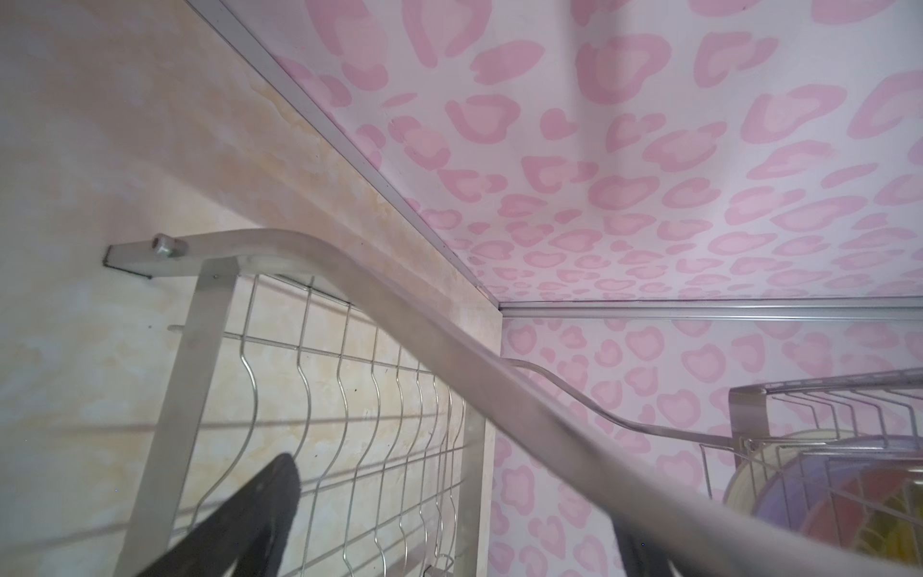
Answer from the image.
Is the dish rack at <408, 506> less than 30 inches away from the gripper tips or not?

Yes

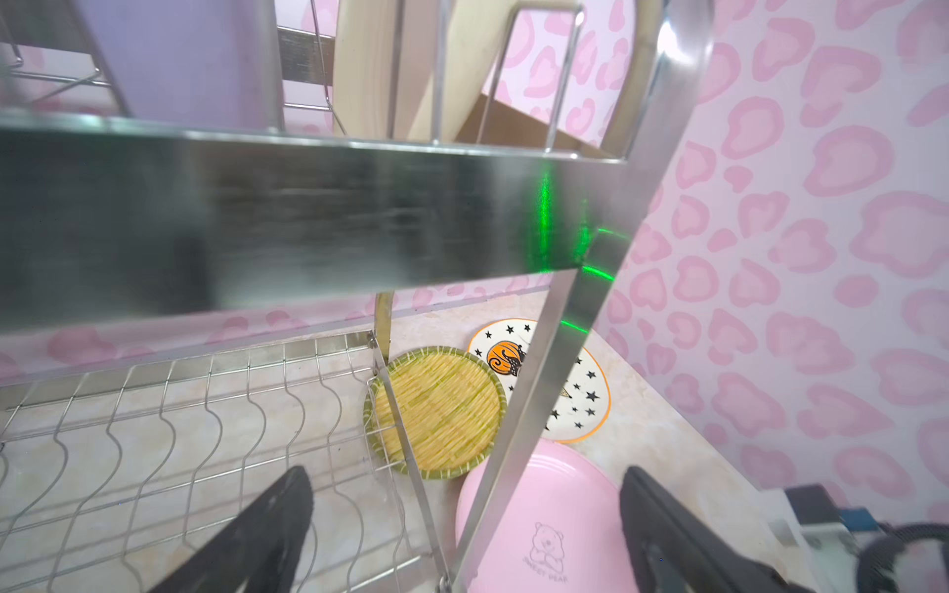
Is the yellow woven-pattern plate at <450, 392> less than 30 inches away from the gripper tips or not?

Yes

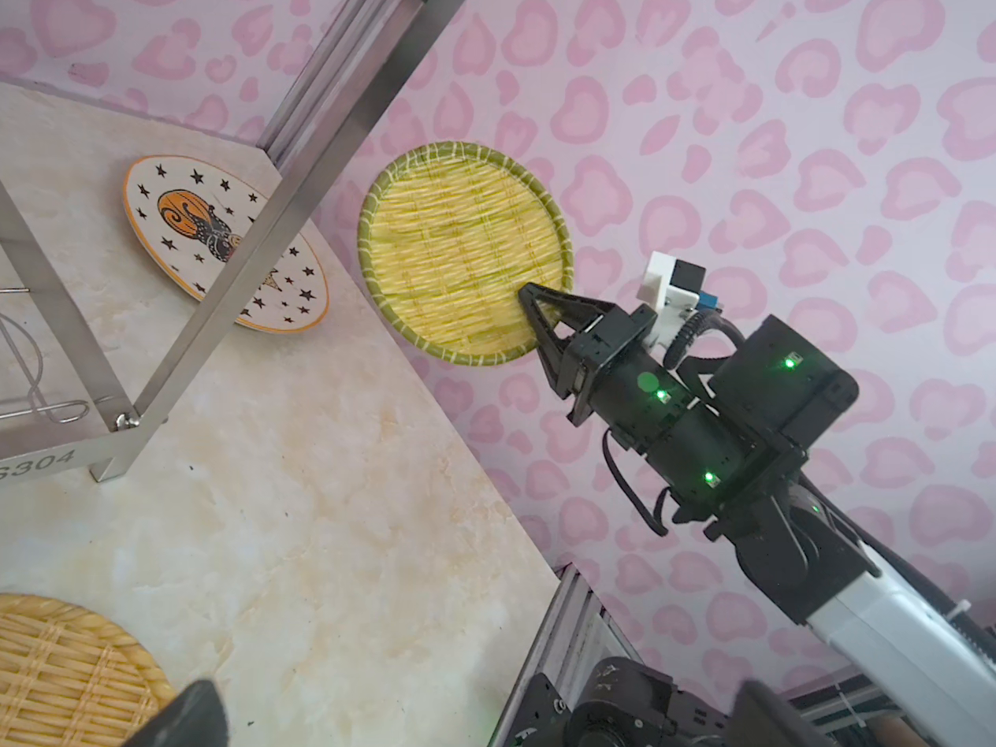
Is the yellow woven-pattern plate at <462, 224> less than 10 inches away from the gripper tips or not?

No

